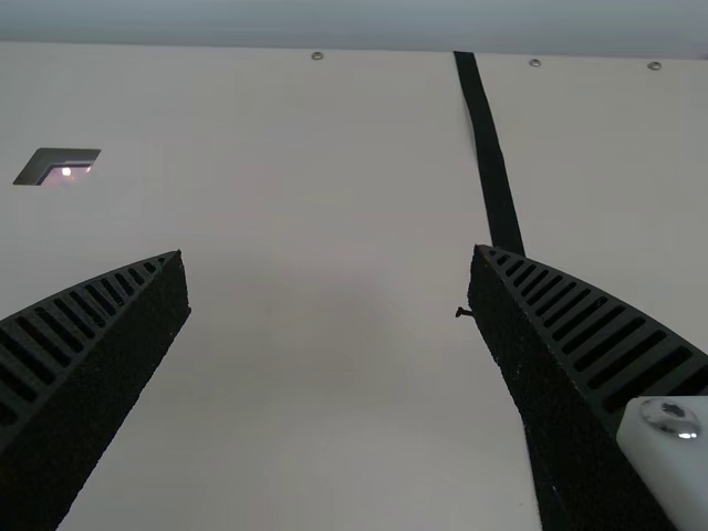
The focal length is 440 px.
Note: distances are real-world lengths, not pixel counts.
Distance of the spot at [349, 193] relative to the spot at [637, 63]? Roughly is fine. Close to 41 cm.
The spot at [0, 206] to the spot at [77, 52], how far? Roughly is fine. It comes to 26 cm.
Can you see whether the spot at [349, 193] or the spot at [637, 63] is farther from the camera? The spot at [637, 63] is the more distant one.
Now determine: the spot at [519, 444] or the spot at [108, 35], which is farther from the camera? the spot at [108, 35]
Please report the distance between the lens and the spot at [72, 48]. Roughly is fine. Roughly 53 cm from the viewpoint.
Estimate the real-world distance between the spot at [108, 35] and the spot at [519, 444]. Roughly is fine. Looks like 67 cm.
The spot at [0, 206] — depth? Roughly is fine. 37 cm or so.
how far away is the spot at [77, 52] from the camera in this shot
Roughly is fine. 52 cm from the camera.
